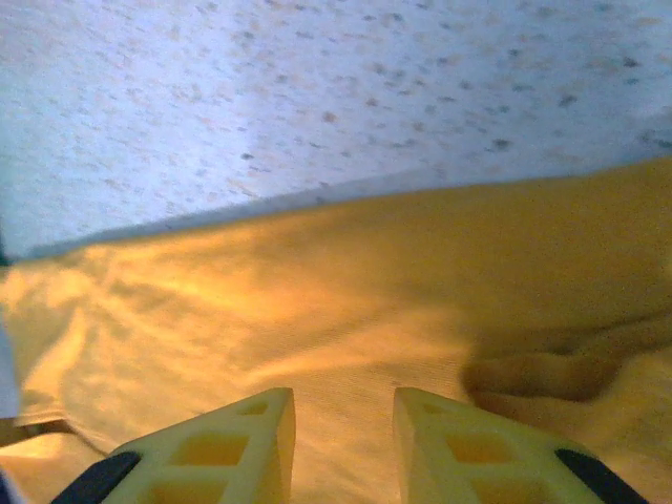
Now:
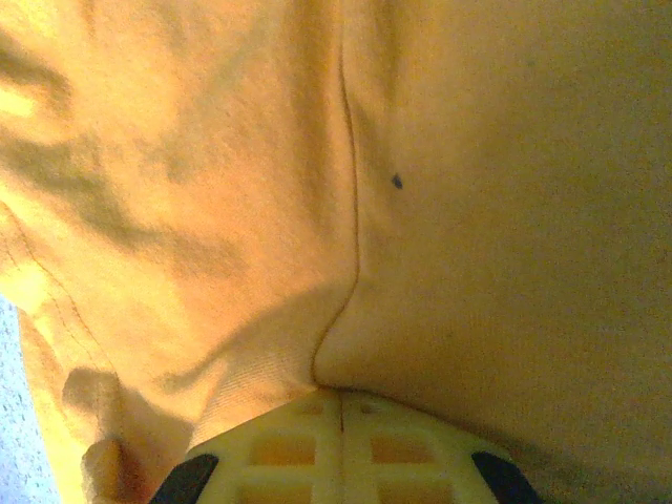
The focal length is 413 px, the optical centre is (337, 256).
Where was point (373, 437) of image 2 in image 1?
on the gripper
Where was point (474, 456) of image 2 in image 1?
on the gripper
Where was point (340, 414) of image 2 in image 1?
on the gripper
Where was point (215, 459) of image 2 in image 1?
on the gripper
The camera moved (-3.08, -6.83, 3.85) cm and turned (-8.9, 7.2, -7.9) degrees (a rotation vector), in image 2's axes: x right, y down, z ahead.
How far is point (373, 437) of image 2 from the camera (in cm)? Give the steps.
Same point in image 1: it moves with the camera, so can't triangulate
Estimated depth ≈ 6.9 cm
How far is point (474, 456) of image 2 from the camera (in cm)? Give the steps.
Same point in image 1: it moves with the camera, so can't triangulate
Estimated depth ≈ 6.1 cm
